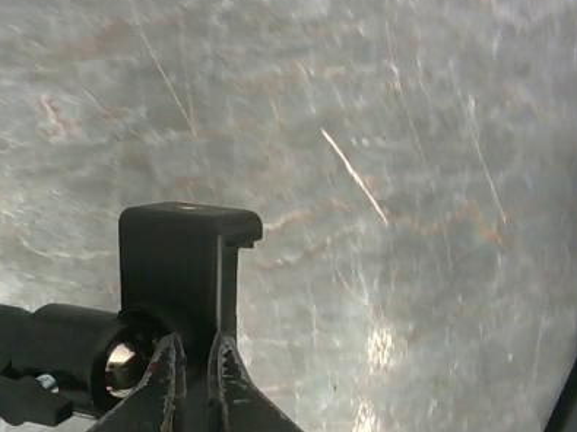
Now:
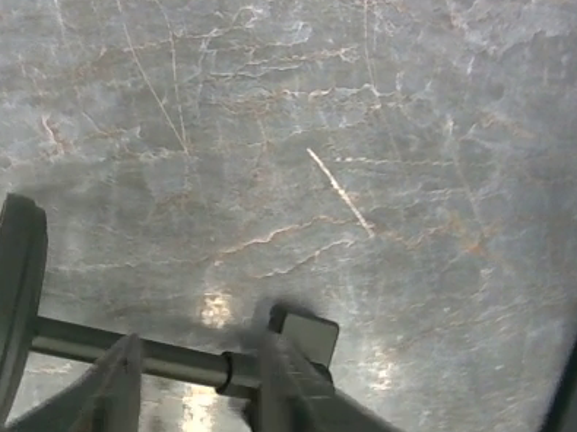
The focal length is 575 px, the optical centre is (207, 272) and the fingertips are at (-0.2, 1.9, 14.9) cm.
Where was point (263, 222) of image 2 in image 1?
[273, 207]
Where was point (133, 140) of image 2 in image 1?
[138, 121]
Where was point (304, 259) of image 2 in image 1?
[315, 246]
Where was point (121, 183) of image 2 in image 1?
[126, 166]
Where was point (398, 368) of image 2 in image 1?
[408, 357]
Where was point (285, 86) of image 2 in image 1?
[300, 63]
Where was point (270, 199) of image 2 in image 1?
[282, 183]
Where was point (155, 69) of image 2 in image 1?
[162, 43]
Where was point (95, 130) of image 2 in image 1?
[98, 109]
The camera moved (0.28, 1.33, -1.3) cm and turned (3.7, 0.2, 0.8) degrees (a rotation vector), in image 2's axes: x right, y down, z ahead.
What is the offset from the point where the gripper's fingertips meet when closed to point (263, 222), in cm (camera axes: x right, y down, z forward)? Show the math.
Same point in image 1: (273, 207)
Lens distortion: small
Without the rotation = (273, 207) rotated by (-3.7, -0.2, -0.8) degrees = (270, 244)
Shift in y = 244 - 222 = 22 px
Pixels from centre = 244 - 272 = -28 px
Depth = (focal length · move down - pixels from centre · move ahead) / shift = (575 · 1.33 - (-28) · (-1.3)) / 22 = (764.75 - 36.4) / 22 = 728.35 / 22 = 33.1 cm
Right of the camera = (x - centre x) · depth / focal length = (263 - 207) · 33.1 / 575 = 3.2 cm
Down from the camera = (y - centre y) · depth / focal length = (222 - 272) · 33.1 / 575 = -2.9 cm
Offset = (right, down, depth) - fingertips = (3.2, -2.9, 33.1) - (-0.2, 1.9, 14.9) = (3.4, -4.8, 18.2) cm
Between the fingers? no
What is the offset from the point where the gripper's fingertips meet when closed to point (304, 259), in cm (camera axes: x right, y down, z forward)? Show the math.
Same point in image 1: (315, 246)
Lens distortion: small
Without the rotation = (315, 246) rotated by (-3.7, -0.2, -0.8) degrees = (313, 282)
Shift in y = 282 - 259 = 23 px
Pixels from centre = 282 - 272 = 10 px
Depth = (focal length · move down - pixels from centre · move ahead) / shift = (575 · 1.33 - 10 · (-1.3)) / 23 = (764.75 - (-13)) / 23 = 777.75 / 23 = 33.8 cm
Right of the camera = (x - centre x) · depth / focal length = (304 - 207) · 33.8 / 575 = 5.7 cm
Down from the camera = (y - centre y) · depth / focal length = (259 - 272) · 33.8 / 575 = -0.8 cm
Offset = (right, down, depth) - fingertips = (5.7, -0.8, 33.8) - (-0.2, 1.9, 14.9) = (5.9, -2.7, 18.9) cm
Between the fingers? no
